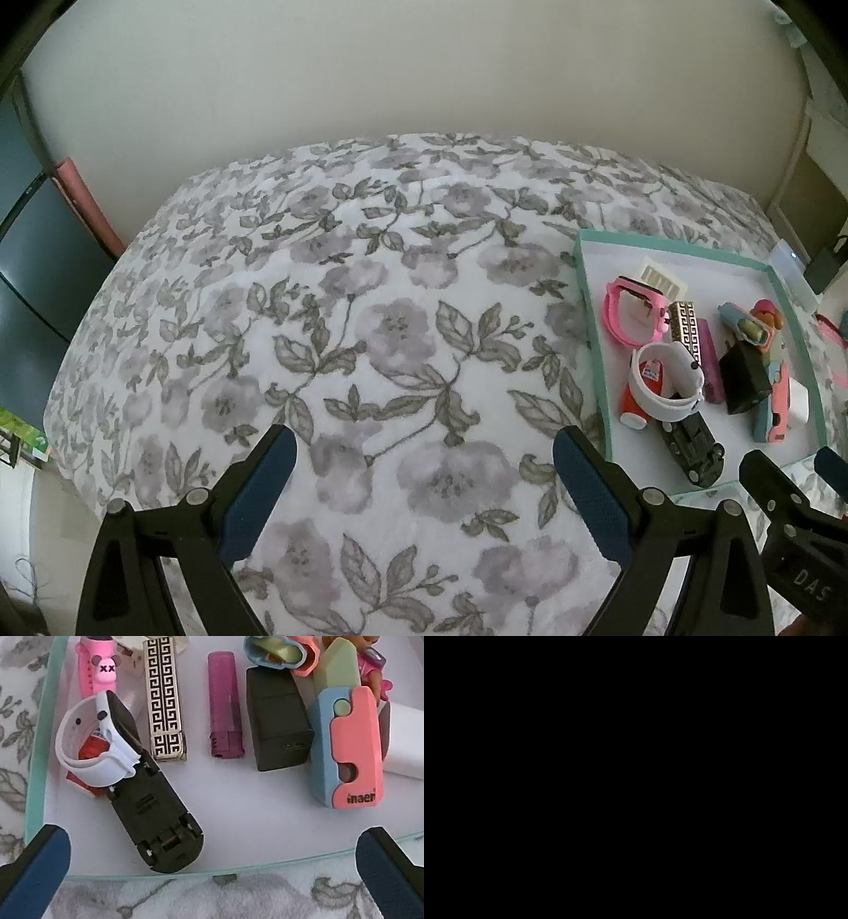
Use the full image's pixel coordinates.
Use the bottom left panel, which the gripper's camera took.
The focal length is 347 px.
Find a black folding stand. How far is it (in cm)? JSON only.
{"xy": [157, 817], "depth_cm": 17.7}
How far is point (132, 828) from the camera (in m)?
0.18
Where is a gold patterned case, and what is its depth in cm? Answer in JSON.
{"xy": [165, 702], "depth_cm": 20.9}
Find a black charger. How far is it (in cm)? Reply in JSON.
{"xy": [277, 727], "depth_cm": 17.8}
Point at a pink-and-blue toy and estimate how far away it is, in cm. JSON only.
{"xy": [351, 749], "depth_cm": 18.1}
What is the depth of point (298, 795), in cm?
20.1
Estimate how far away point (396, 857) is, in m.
0.08
